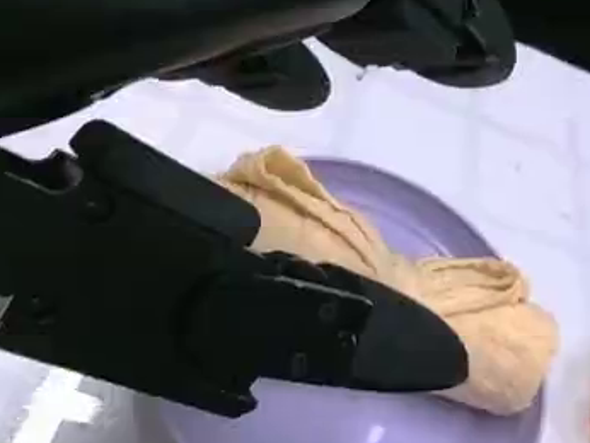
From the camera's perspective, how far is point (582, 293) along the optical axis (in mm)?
402

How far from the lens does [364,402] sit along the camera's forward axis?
0.32m

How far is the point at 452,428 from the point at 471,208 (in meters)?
0.15

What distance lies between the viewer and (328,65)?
0.46m

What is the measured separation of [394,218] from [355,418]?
116 mm

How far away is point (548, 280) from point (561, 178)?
0.10m

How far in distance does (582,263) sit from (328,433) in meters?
0.21

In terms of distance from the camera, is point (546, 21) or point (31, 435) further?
point (546, 21)

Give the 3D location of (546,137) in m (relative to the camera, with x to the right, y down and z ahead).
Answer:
(0.188, -0.063, 0.483)

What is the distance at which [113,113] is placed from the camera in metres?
0.38

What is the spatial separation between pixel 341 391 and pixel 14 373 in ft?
0.45

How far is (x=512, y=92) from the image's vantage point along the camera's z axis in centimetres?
50.4

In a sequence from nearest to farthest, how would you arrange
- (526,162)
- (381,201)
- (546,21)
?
(381,201) < (526,162) < (546,21)

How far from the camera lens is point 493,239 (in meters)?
0.41

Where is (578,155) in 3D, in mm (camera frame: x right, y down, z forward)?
(213, -49, 481)

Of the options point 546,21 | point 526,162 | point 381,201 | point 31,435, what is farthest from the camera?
point 546,21

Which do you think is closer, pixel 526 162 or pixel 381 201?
pixel 381 201

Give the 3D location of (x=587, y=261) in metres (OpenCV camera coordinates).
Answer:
(0.189, 0.027, 0.419)

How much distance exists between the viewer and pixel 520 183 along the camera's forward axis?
445 millimetres

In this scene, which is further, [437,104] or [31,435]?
[437,104]

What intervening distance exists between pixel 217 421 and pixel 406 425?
0.09 meters

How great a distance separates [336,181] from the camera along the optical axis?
0.37 m

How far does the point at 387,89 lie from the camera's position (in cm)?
46.2
